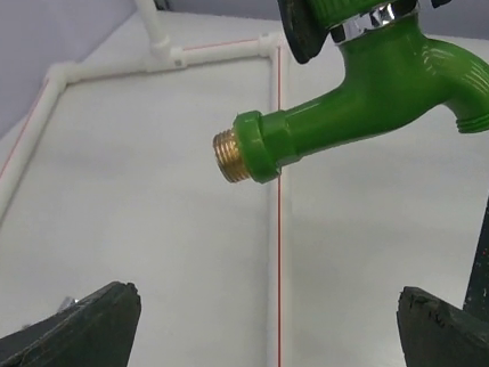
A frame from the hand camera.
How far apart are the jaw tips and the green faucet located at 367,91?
77 mm
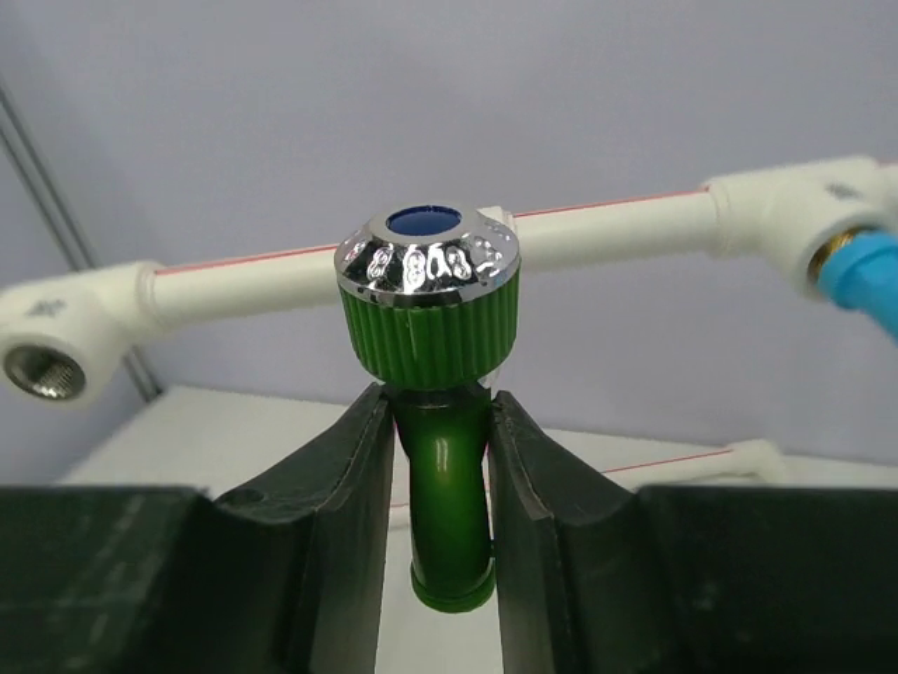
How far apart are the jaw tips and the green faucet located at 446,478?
34 mm
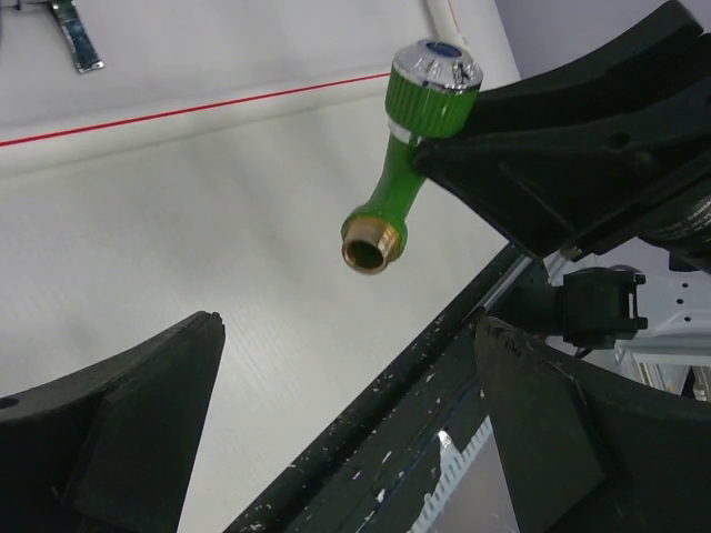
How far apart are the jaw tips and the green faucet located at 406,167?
83 mm
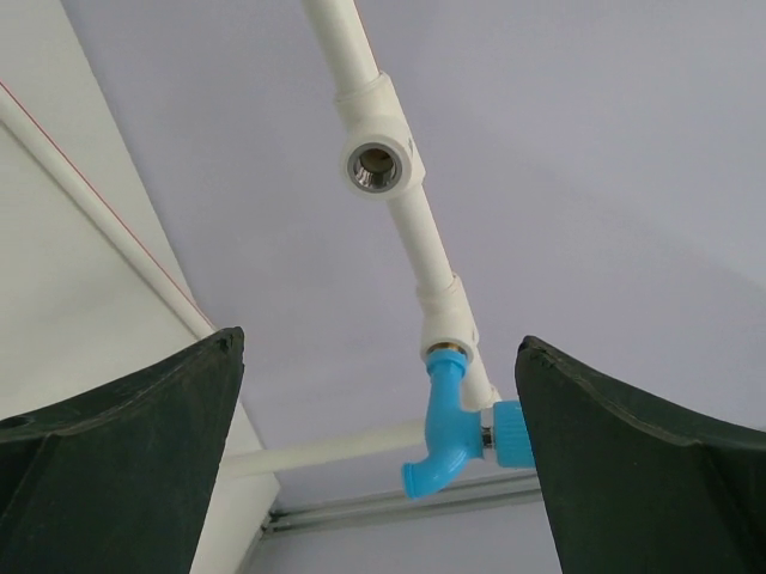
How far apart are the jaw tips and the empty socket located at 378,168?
125 mm
